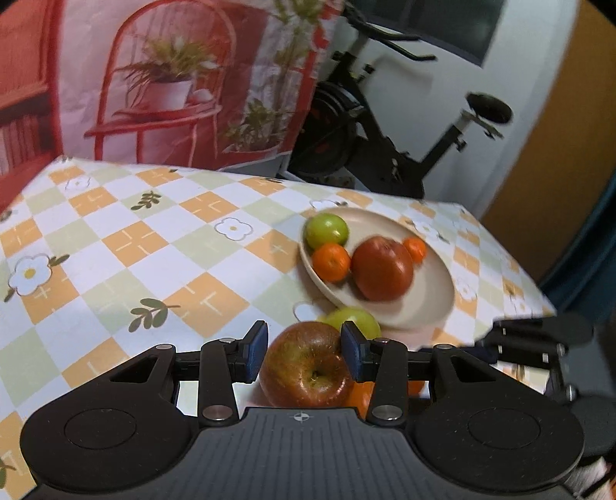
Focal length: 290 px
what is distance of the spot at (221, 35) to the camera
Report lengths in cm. Estimated at 61 centimetres.
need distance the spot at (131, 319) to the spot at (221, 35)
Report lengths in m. About 0.81 metres.
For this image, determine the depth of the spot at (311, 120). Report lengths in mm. The depth is 1279 millimetres.
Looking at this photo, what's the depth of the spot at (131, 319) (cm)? Roughly 20 centimetres from the viewpoint.
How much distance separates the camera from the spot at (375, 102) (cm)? Looks like 134 centimetres.
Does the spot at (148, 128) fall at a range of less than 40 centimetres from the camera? No.
